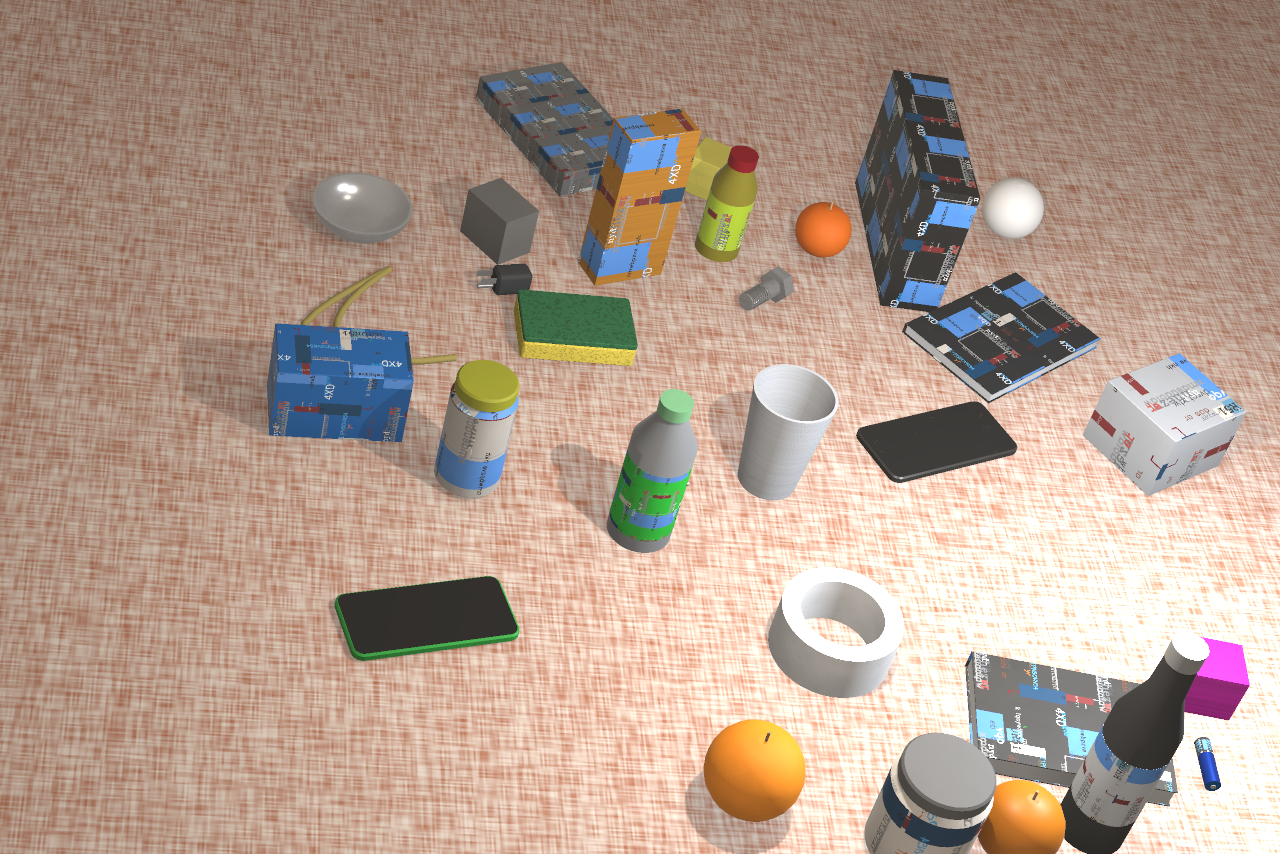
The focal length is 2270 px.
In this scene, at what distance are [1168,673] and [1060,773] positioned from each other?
0.200 meters

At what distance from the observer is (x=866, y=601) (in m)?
2.000

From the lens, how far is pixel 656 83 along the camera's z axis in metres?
2.610

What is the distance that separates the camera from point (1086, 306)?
2.467 meters

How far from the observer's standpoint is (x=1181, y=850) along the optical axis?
1917 millimetres

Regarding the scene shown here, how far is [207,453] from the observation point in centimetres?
201.7

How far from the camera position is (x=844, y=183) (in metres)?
2.542

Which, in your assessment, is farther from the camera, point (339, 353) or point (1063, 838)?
point (339, 353)

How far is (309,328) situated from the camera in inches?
80.71

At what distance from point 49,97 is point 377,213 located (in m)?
0.366

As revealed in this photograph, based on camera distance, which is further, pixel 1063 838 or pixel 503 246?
pixel 503 246

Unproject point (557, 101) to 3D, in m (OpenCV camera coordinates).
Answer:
(-0.090, -0.357, 2.484)

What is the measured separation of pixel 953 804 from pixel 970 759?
0.171ft

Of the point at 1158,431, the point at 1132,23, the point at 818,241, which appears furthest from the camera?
the point at 1132,23

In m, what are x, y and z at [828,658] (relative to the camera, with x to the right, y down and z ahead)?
(0.161, 0.197, 1.931)

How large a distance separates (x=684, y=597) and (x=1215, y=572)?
54.6 cm

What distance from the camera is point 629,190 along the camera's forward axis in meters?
2.236
